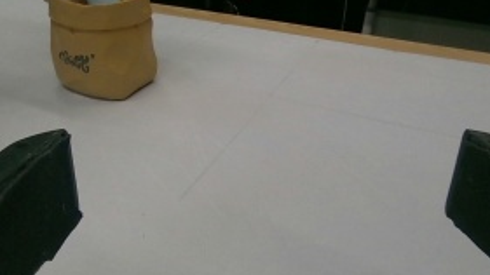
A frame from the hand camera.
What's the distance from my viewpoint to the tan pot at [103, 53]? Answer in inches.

I'd estimate 11.0 inches.

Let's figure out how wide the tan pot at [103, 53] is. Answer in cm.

7.9 centimeters

